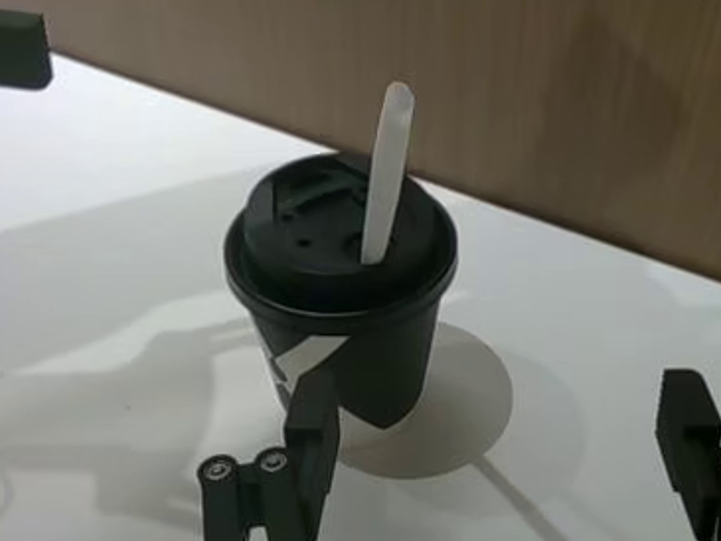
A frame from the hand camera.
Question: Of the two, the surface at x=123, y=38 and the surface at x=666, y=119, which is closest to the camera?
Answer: the surface at x=666, y=119

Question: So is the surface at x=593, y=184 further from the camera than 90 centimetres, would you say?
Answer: no

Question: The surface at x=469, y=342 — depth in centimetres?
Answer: approx. 39.0 centimetres

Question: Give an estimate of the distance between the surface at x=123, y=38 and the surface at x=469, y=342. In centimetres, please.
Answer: approx. 36.7 centimetres

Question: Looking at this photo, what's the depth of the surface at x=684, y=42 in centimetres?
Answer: approx. 34.9 centimetres

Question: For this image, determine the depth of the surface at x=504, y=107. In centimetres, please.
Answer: approx. 43.1 centimetres

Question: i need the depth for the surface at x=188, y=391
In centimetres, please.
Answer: approx. 37.4 centimetres

